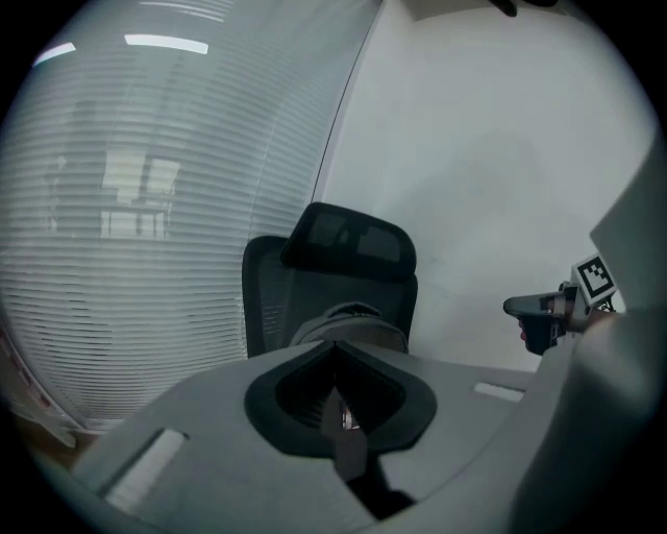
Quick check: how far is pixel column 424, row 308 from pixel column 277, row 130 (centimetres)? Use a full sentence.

The distance from pixel column 424, row 308 to pixel column 277, row 130 is 69.6 cm.

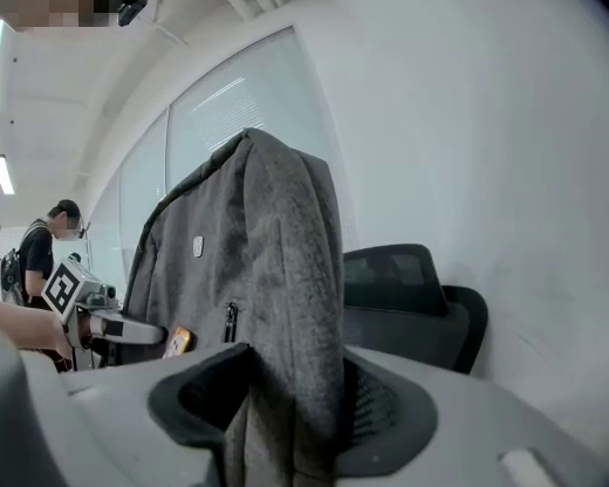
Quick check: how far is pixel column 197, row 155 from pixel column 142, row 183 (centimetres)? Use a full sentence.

The distance from pixel column 197, row 155 to pixel column 142, row 183 is 79.3 cm.

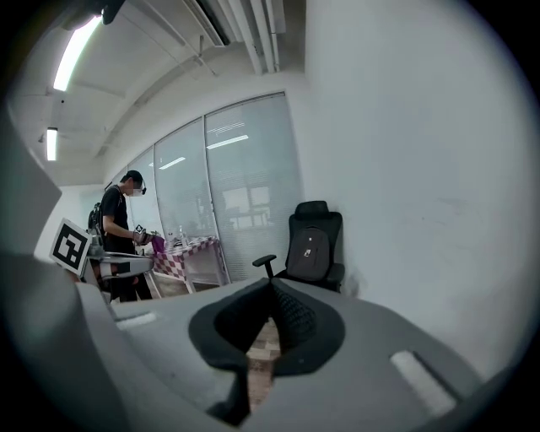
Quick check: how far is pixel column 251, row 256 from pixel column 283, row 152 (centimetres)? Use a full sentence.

The distance from pixel column 251, row 256 to pixel column 283, row 152 is 129.4 cm.

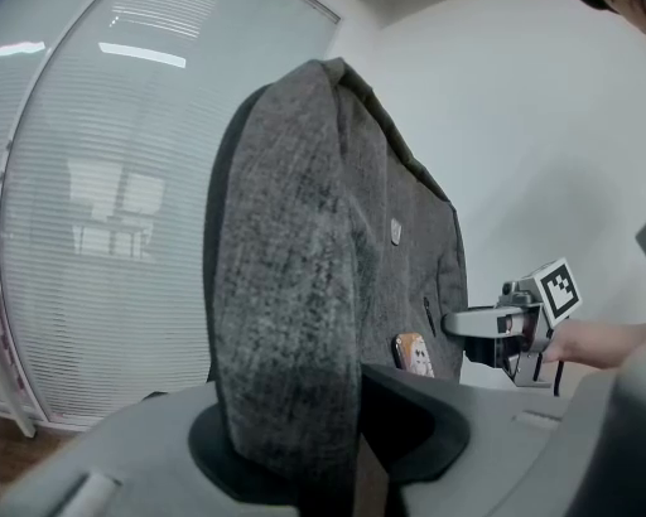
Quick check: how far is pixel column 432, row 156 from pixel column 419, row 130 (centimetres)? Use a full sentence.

The distance from pixel column 432, row 156 to pixel column 419, row 130 is 14.5 cm.

